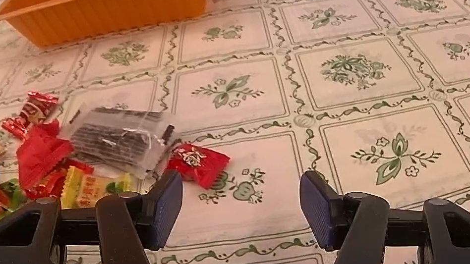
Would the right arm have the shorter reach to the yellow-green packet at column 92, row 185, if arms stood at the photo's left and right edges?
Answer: no
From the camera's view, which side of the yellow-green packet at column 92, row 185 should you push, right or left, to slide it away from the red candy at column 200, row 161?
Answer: right
